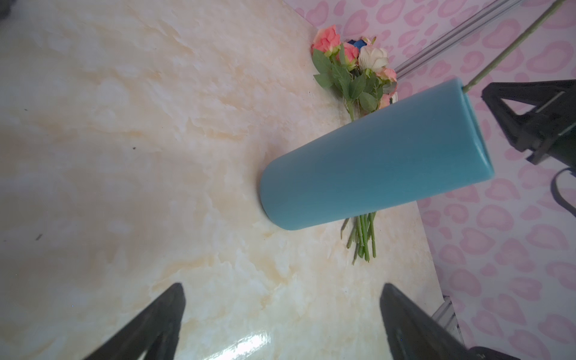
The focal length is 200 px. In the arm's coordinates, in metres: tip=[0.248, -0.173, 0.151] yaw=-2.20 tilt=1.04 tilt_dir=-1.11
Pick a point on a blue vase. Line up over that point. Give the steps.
Blue vase: pixel (411, 153)
Where the gripper would land: (187, 284)
Offset right in the image ~ 0.085 m
Offset up in the image ~ 0.082 m
Image right, in the arm's axes = (cos(yaw), sin(yaw)) = (cos(-2.20), sin(-2.20)) = (-0.589, -0.808)
Image up, in the arm's axes = (-sin(yaw), cos(yaw)) = (0.808, -0.589)
Move = offset right * image right + offset up * image up = 0.085 * (-0.589, -0.808) + 0.082 * (0.808, -0.589) = (0.016, -0.117) m
Goal = tip + move = (0.248, -0.173) + (0.016, -0.117) = (0.264, -0.290) m
Length of the move = sqrt(0.016**2 + (-0.117)**2) = 0.118 m
Lined up before moving (within 0.02 m)? 0.118 >= 0.02, so no
